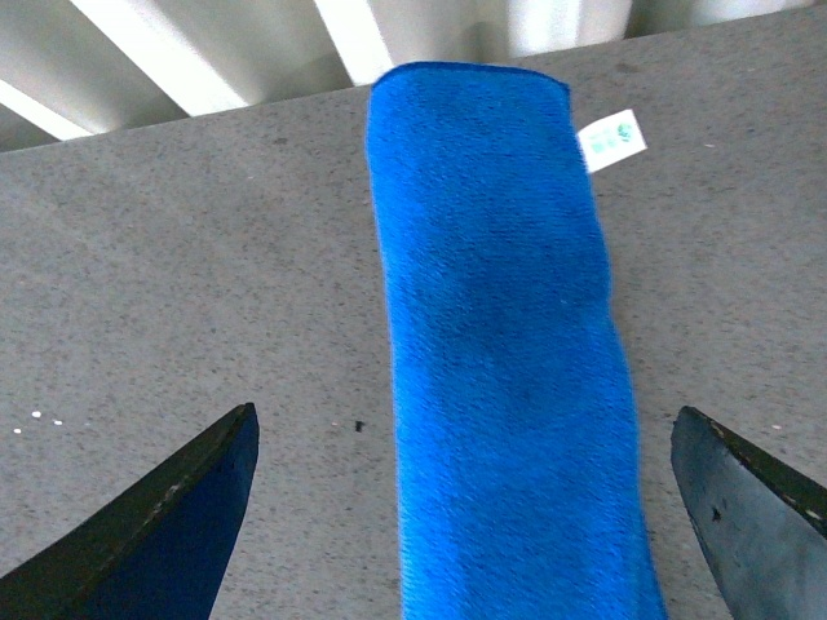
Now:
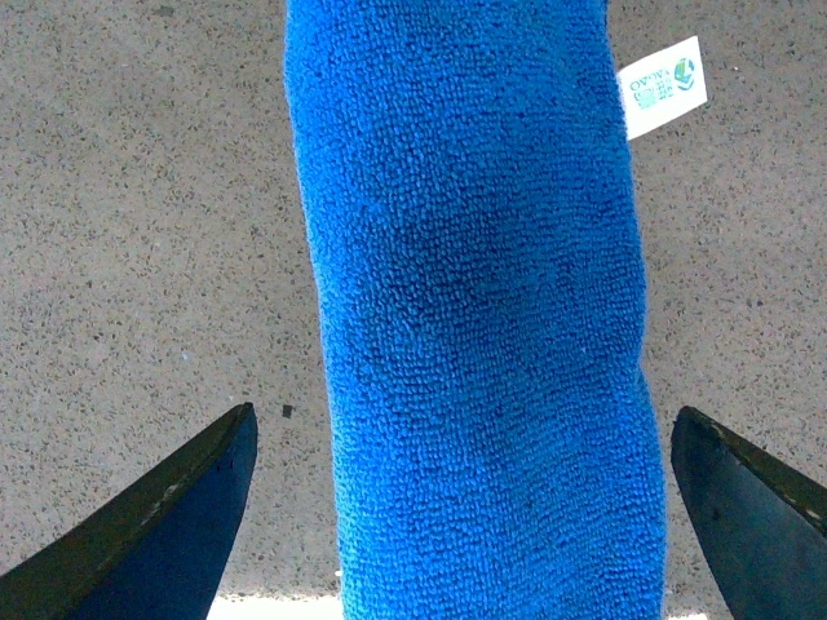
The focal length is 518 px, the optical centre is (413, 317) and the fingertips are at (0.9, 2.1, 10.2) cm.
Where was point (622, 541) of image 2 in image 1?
[601, 433]
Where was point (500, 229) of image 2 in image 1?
[498, 219]
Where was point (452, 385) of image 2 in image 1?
[469, 310]
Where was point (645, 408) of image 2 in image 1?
[611, 341]
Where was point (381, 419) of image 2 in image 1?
[423, 332]
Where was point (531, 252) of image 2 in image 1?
[520, 236]
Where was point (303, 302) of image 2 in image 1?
[373, 338]
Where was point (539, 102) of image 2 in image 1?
[520, 148]
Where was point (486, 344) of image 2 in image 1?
[491, 288]
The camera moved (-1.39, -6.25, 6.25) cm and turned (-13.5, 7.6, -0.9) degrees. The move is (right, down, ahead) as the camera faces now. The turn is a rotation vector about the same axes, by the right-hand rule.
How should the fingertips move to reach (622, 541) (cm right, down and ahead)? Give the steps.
Same point in image 1: (601, 433)
Lens distortion: small
Corrected for the turn = (601, 433) rotated by (13.5, -7.6, 0.9) degrees = (522, 309)
Parallax in y = 309 - 541 = -232 px
Pixels from centre = 309 - 317 = -8 px
Depth = (focal length * move down - pixels from centre * move ahead) / parallax = (518 * (-6.25) - (-8) * 6.25) / (-232) = (-3237.5 - (-50)) / (-232) = -3187.5 / (-232) = 13.7 cm
Right of the camera = (x - centre x) * depth / focal length = (622 - 413) * 13.7 / 518 = 5.5 cm
Down from the camera = (y - centre y) * depth / focal length = (541 - 317) * 13.7 / 518 = 5.9 cm
From the fingertips = (right, down, depth) - fingertips = (5.5, 5.9, 13.7) - (0.9, 2.1, 10.2) = (4.6, 3.8, 3.5) cm
Between the fingers? no
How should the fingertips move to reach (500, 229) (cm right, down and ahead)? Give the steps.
Same point in image 1: (498, 219)
Lens distortion: small
Corrected for the turn = (498, 219) rotated by (13.5, -7.6, 0.9) degrees = (435, 87)
Parallax in y = 87 - 229 = -142 px
Pixels from centre = 87 - 317 = -230 px
Depth = (focal length * move down - pixels from centre * move ahead) / parallax = (518 * (-6.25) - (-230) * 6.25) / (-142) = (-3237.5 - (-1437.5)) / (-142) = -1800 / (-142) = 12.7 cm
Right of the camera = (x - centre x) * depth / focal length = (500 - 413) * 12.7 / 518 = 2.1 cm
Down from the camera = (y - centre y) * depth / focal length = (229 - 317) * 12.7 / 518 = -2.2 cm
From the fingertips = (right, down, depth) - fingertips = (2.1, -2.2, 12.7) - (0.9, 2.1, 10.2) = (1.2, -4.3, 2.5) cm
Between the fingers? no
